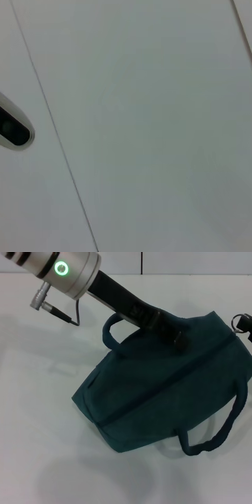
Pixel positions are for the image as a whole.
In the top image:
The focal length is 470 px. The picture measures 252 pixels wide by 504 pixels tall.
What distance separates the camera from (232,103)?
46.3cm

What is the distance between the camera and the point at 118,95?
1.912ft

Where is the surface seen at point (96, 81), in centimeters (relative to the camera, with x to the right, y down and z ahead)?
(-3.8, -5.7, 60.9)

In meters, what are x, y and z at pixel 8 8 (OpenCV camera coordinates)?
(-0.173, -0.174, 0.723)

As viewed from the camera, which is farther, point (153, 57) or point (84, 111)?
point (84, 111)

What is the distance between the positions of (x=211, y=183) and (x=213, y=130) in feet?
0.191

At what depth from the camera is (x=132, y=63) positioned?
55.5 centimetres

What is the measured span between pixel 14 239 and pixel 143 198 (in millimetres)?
383

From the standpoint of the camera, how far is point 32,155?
763mm

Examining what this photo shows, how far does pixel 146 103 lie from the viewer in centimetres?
55.1

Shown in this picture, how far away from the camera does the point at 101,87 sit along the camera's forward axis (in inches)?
23.76

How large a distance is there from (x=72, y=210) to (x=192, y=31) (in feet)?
1.146

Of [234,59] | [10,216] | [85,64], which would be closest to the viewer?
[234,59]

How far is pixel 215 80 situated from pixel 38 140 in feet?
1.169

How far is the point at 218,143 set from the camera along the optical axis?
1.591ft

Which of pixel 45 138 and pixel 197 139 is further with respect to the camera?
pixel 45 138

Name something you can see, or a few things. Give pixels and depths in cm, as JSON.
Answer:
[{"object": "white panelled wall", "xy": [198, 151], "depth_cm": 50.7}]

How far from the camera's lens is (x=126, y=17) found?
548 mm
